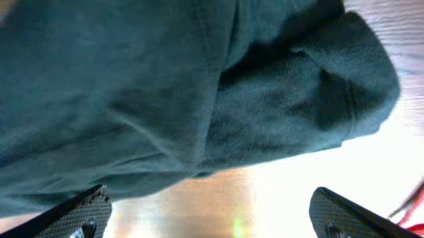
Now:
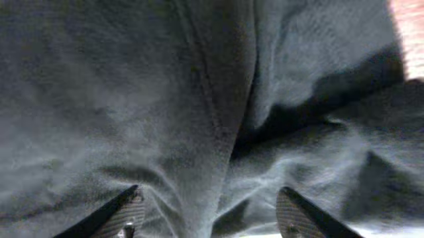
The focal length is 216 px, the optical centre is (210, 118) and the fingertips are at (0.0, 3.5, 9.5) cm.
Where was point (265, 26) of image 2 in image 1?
out of view
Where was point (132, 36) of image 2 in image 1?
out of view
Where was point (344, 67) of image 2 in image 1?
[300, 11]
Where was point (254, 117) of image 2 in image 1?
[236, 51]
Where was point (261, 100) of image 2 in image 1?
[241, 35]
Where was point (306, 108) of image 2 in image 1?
[276, 44]
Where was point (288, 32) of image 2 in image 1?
out of view
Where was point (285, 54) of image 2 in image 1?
[258, 0]
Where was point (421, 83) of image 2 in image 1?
[357, 16]
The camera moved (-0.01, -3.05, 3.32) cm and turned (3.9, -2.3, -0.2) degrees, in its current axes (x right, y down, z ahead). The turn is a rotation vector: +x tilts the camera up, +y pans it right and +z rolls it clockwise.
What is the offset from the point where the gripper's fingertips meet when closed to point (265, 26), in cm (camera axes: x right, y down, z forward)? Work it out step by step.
Match in image 1: out of view, so can't triangulate
Depth ≈ 8.2 cm
Right of the camera = (x − centre x) × depth ÷ focal length = (265 − 210) × 8.2 ÷ 216 = 2.1 cm
Down from the camera = (y − centre y) × depth ÷ focal length = (26 − 118) × 8.2 ÷ 216 = -3.5 cm
From the fingertips = (right, down, depth) − fingertips = (2.1, -3.5, 8.2) − (0.0, 3.5, 9.5) = (2.1, -7.0, -1.3) cm
Between the fingers? no
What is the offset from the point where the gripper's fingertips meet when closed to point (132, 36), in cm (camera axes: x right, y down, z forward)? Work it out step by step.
Match in image 1: out of view, so can't triangulate
Depth ≈ 8.5 cm
Right of the camera = (x − centre x) × depth ÷ focal length = (132 − 210) × 8.5 ÷ 216 = -3.1 cm
Down from the camera = (y − centre y) × depth ÷ focal length = (36 − 118) × 8.5 ÷ 216 = -3.2 cm
From the fingertips = (right, down, depth) − fingertips = (-3.1, -3.2, 8.5) − (0.0, 3.5, 9.5) = (-3.1, -6.7, -1.0) cm
Between the fingers? no
